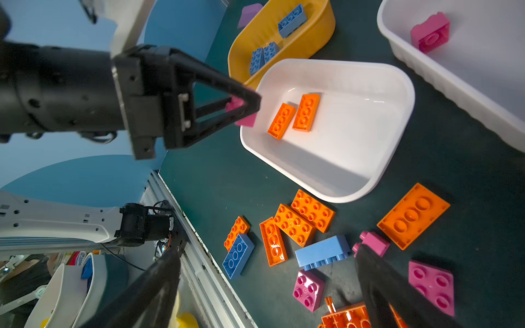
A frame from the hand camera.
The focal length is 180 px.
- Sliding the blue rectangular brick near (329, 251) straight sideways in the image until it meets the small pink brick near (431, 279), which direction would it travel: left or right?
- right
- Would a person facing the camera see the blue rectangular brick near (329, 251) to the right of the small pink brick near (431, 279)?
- yes
